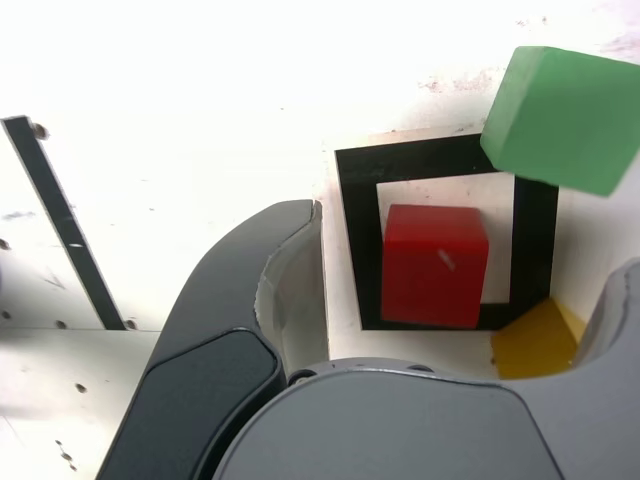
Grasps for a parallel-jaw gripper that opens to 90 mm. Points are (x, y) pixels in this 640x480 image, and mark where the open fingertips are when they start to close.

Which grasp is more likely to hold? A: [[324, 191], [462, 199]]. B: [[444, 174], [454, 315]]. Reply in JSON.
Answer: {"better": "B", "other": "finger_hits_object"}

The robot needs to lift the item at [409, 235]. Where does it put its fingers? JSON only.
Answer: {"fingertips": [[364, 247], [498, 255]]}

